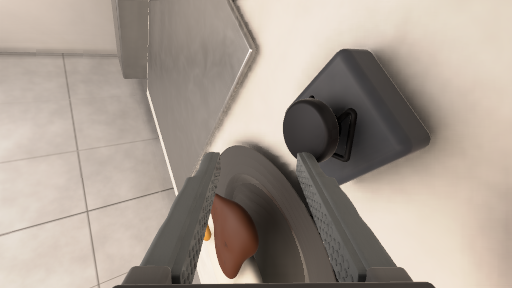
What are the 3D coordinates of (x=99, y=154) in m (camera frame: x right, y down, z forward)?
(-0.768, 0.052, 1.116)

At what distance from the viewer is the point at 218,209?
35.7cm

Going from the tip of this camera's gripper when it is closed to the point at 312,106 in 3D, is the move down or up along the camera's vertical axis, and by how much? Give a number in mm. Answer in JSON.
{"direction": "up", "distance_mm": 40}

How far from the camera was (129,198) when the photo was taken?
108.1 centimetres

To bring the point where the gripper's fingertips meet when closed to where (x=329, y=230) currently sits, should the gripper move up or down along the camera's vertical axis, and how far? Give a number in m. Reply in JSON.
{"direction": "down", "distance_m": 0.023}

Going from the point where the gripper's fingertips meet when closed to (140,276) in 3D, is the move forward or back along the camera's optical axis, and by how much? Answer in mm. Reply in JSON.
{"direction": "back", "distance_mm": 101}

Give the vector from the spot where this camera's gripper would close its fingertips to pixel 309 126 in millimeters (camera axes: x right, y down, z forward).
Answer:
(36, -26, -4)

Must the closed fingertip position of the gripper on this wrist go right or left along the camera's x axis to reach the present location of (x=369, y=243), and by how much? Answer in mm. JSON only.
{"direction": "right", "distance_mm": 39}

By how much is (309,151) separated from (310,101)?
0.119 feet

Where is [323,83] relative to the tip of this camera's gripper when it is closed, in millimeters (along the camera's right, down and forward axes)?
(52, -62, 15)

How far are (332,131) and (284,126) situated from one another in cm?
4.5

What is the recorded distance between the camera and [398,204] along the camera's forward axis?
19.1cm

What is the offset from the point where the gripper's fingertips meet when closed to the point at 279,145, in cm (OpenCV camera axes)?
(3.1, -1.2, 14.7)

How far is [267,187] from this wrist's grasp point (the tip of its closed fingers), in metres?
0.173

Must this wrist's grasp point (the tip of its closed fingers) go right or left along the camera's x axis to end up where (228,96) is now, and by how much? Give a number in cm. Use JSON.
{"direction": "left", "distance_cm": 4.9}

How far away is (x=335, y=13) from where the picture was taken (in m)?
0.208

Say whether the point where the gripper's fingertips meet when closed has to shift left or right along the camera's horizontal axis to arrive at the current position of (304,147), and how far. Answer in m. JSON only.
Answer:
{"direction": "right", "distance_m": 0.035}

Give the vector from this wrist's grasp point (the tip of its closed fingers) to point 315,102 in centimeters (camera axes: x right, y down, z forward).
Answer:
(4.0, -4.3, -0.9)

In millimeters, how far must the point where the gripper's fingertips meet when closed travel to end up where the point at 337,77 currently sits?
87
